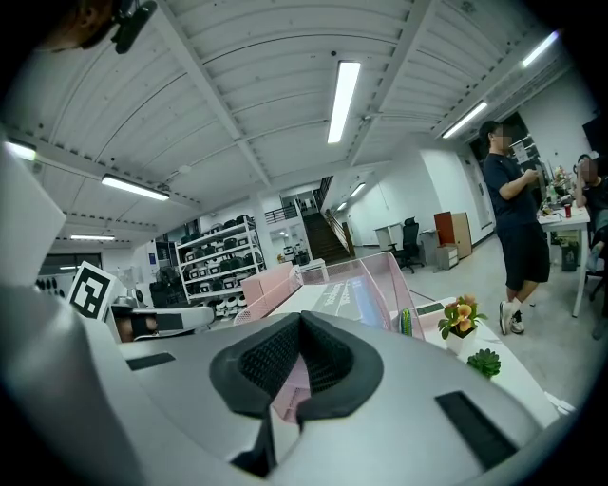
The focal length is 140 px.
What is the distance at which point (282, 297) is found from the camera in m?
0.390

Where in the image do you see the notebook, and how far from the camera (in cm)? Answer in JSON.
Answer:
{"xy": [345, 294], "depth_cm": 29.5}

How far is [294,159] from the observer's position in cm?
274.0

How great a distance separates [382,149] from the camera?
2902 mm

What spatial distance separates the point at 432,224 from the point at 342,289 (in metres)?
3.470

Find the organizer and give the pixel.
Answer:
[385,285]

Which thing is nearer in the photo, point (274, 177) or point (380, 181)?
point (274, 177)

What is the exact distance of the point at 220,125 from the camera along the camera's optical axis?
141.5 cm

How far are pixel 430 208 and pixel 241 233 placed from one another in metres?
4.245

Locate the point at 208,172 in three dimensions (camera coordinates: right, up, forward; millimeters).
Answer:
(-1732, 1265, 2239)

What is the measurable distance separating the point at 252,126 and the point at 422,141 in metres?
3.397

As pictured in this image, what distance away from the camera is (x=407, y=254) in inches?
102.59

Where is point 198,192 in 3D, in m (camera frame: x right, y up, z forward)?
(-2.321, 1.079, 2.710)

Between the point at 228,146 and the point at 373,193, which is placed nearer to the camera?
the point at 228,146

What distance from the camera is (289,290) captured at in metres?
0.437

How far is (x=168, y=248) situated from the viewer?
5.332 meters

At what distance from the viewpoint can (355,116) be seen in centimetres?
177.8

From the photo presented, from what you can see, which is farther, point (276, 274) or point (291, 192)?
point (291, 192)

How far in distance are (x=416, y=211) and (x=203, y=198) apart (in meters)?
5.150
